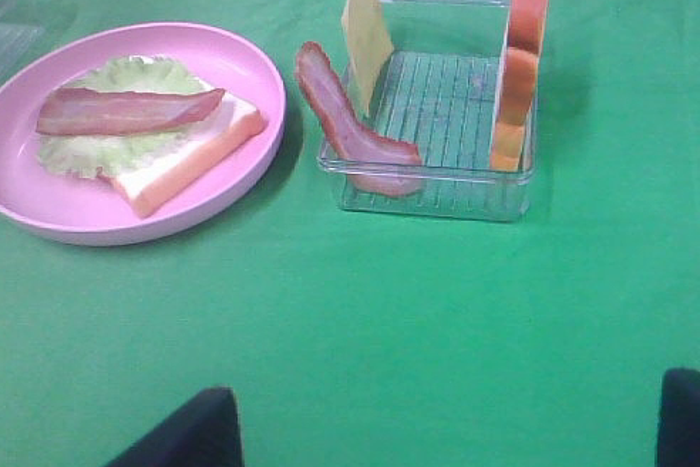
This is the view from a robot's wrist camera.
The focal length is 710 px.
(1) What is the longest dimension of the strip at (76,111)? No need to be exact.
Solution: approximately 118 millimeters
(2) I'd like the distance from the camera to the strip at (76,111). No need to be exact.
Solution: approximately 474 millimeters
